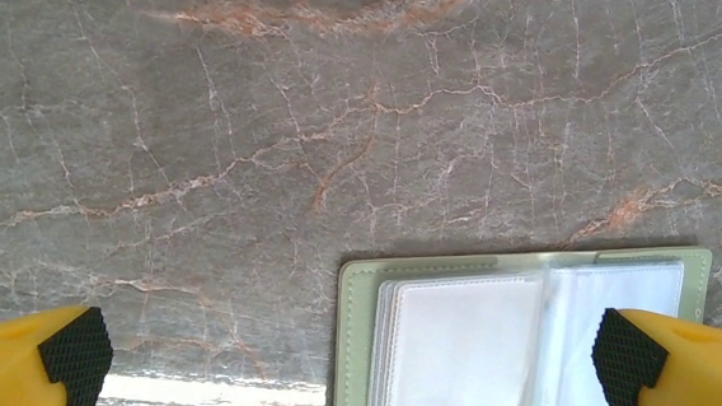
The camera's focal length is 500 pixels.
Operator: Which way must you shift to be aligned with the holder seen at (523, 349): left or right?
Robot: Right
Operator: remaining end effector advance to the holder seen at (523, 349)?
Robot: Roughly 0.060 m
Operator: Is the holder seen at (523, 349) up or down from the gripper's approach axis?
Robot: Down
